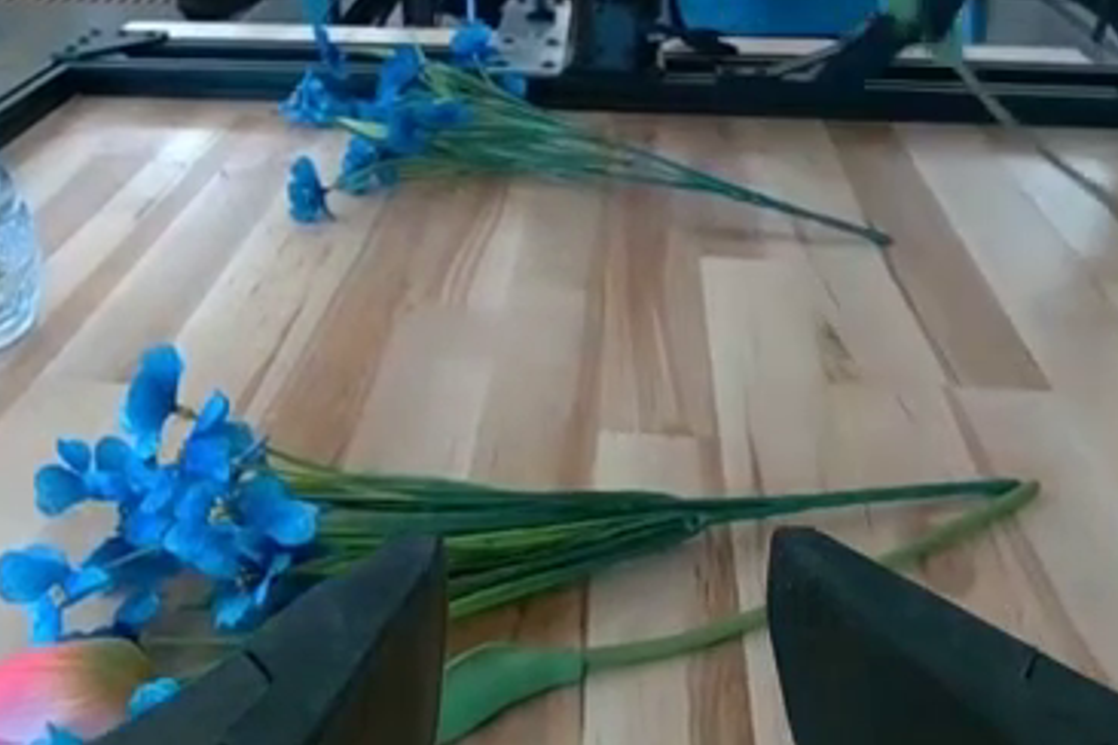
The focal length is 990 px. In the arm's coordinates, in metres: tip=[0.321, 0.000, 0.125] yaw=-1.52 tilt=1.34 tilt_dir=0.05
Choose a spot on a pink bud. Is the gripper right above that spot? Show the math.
Pink bud: at (50, 688)
Where the gripper would land: below the image
Error right in the image ~ -0.121 m
Error up in the image ~ 0.074 m
Image right, in the arm's axes = (cos(yaw), sin(yaw)) = (cos(-1.52), sin(-1.52)) = (0.051, -0.999)
Image up, in the arm's axes = (-sin(yaw), cos(yaw)) = (0.999, 0.051)
Move = error right * image right + error up * image up = -0.121 * (0.051, -0.999) + 0.074 * (0.999, 0.051) = (0.068, 0.125) m
Goal = tip + move = (0.321, 0.000) + (0.068, 0.125) = (0.389, 0.125) m
Distance to move = sqrt(0.068**2 + 0.125**2) = 0.142 m
Lined up (within 0.02 m)? 0.142 >= 0.02, so no
